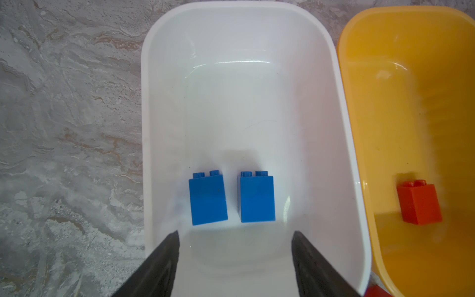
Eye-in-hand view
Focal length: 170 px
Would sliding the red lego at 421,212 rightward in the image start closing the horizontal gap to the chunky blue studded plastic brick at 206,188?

no

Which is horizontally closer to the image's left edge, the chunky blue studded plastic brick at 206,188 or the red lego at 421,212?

the chunky blue studded plastic brick

